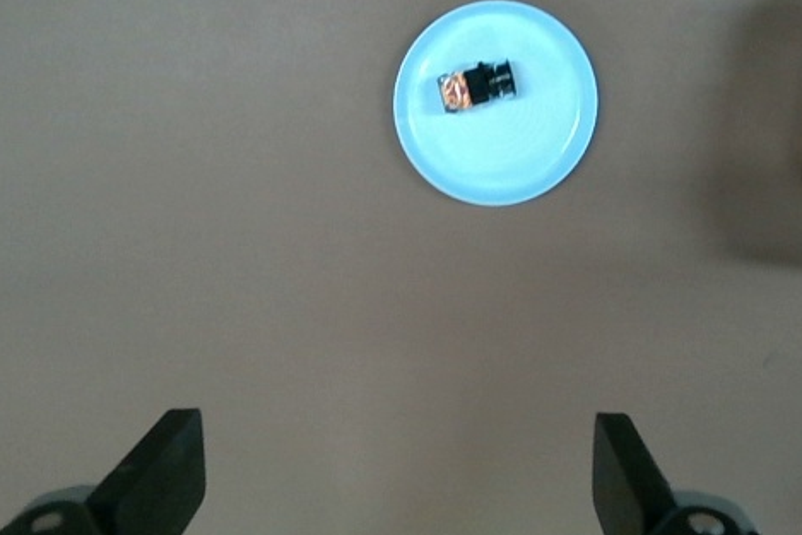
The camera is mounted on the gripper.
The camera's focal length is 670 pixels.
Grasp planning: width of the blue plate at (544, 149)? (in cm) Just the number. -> 18.8
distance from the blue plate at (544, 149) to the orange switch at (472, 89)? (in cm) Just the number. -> 9.0
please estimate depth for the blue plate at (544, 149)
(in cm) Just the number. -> 62.0
